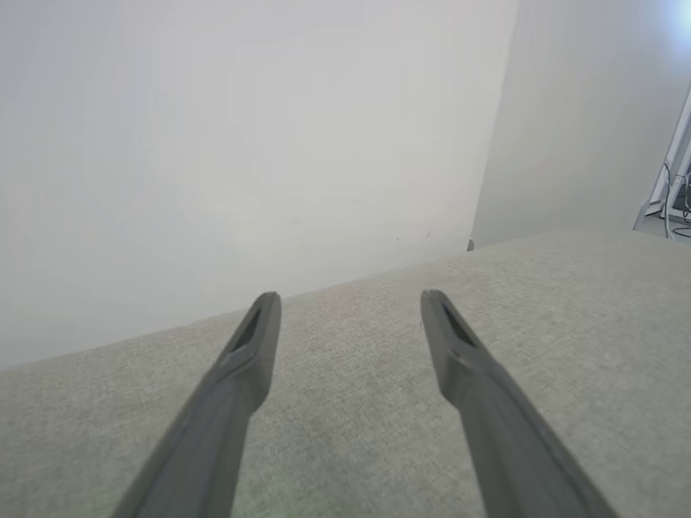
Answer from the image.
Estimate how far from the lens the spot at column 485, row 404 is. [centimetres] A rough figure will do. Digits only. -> 7
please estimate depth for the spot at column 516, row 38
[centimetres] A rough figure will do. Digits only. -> 51
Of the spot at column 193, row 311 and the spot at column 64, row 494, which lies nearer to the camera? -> spot at column 64, row 494
